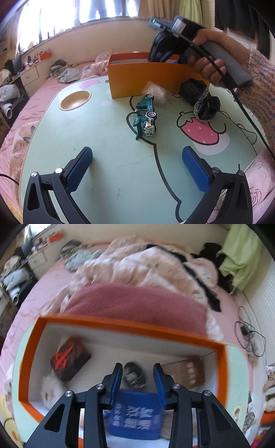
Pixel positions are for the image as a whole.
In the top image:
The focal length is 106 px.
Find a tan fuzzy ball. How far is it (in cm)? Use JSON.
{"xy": [158, 94], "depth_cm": 15.9}
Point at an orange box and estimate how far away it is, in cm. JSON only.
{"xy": [146, 81], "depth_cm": 17.8}
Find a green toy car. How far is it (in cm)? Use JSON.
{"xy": [146, 117], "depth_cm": 11.7}
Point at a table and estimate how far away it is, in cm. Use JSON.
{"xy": [103, 155], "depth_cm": 10.8}
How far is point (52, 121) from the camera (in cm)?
14.8
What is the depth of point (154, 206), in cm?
6.7
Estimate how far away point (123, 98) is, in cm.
19.4
